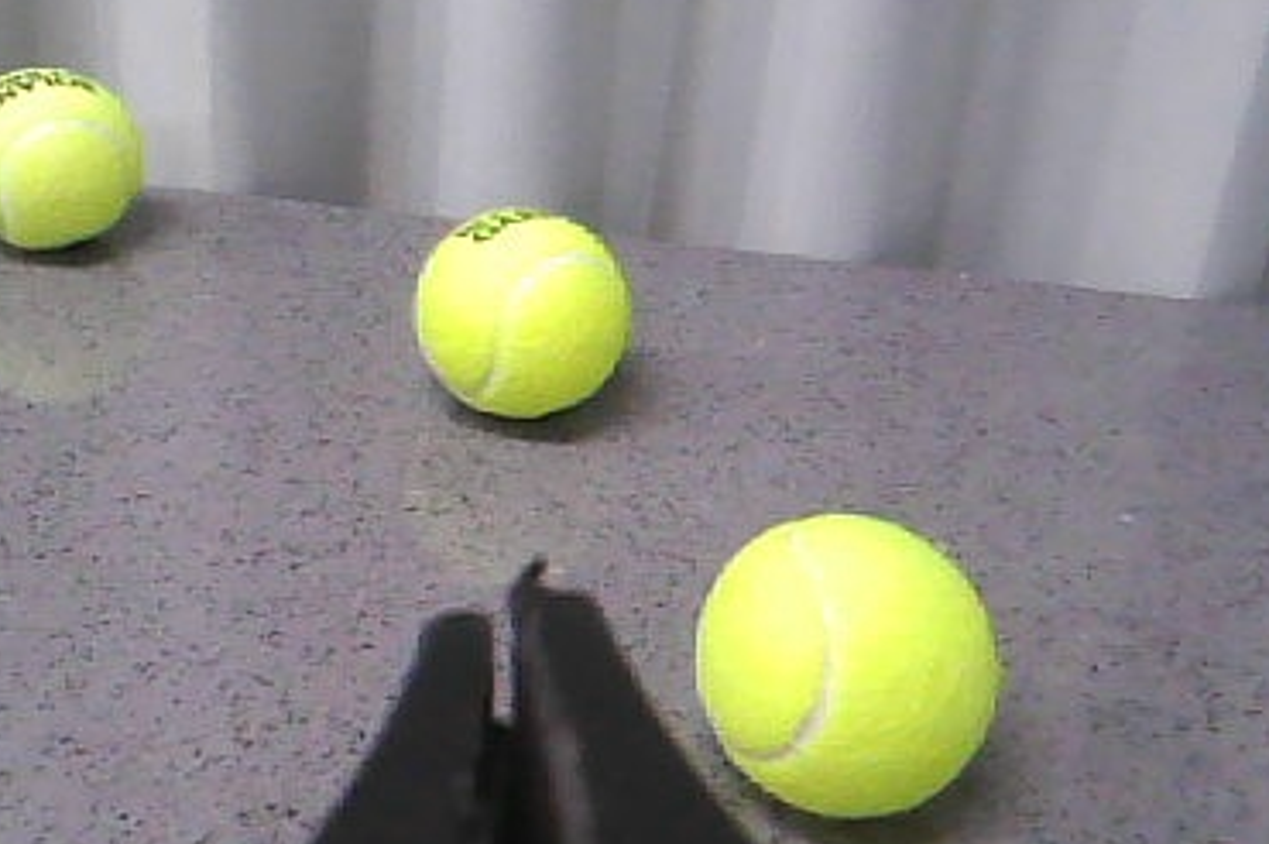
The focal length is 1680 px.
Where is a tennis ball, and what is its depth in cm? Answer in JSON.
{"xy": [848, 646], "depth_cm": 35.6}
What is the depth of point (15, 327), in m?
0.569
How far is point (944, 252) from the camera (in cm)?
69.8
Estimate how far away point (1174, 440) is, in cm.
54.9
